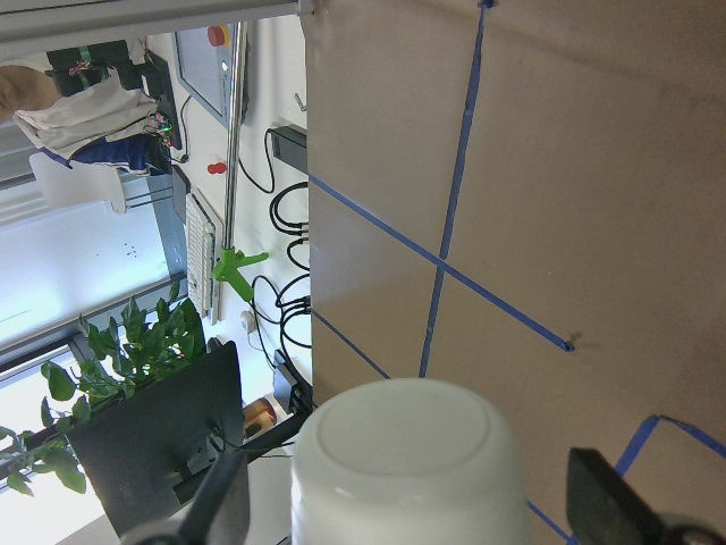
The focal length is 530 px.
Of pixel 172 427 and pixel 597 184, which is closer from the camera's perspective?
pixel 597 184

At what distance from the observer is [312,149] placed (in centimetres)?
66.5

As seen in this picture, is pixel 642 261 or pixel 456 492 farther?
pixel 642 261

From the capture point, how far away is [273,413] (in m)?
1.40

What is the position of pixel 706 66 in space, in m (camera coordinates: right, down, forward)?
(0.203, -0.123, 0.312)

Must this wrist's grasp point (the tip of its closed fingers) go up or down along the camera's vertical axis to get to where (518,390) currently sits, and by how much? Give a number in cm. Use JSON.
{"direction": "down", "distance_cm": 6.4}

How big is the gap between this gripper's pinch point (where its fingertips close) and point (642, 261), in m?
0.31

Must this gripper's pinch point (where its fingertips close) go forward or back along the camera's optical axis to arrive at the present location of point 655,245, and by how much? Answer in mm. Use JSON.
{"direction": "forward", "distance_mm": 219}

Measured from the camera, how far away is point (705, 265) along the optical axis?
14.08 inches

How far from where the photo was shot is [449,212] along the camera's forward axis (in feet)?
1.72

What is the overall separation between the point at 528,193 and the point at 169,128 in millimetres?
960

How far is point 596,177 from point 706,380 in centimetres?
17.1

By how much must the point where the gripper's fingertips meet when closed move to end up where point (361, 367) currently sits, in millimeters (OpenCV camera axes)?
(-18, 85, 637)

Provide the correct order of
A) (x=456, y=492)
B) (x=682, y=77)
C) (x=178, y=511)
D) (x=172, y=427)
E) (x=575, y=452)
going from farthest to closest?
(x=178, y=511) → (x=172, y=427) → (x=682, y=77) → (x=575, y=452) → (x=456, y=492)

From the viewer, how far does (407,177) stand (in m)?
0.55

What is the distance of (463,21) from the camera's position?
16.83 inches

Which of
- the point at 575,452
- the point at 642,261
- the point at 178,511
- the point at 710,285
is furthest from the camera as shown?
the point at 178,511

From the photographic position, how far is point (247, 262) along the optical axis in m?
1.04

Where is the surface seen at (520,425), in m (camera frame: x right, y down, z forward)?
(0.167, 0.164, 0.569)

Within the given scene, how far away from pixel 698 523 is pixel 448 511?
1.488 ft

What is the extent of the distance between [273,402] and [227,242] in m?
0.56

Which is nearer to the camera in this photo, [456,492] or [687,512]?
[456,492]

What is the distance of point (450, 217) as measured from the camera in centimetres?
52.6

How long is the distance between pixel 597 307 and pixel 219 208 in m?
0.89

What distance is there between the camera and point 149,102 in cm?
143.3

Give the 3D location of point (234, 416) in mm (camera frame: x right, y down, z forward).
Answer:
(-281, 307, 1130)

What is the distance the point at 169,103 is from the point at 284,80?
18.41 inches
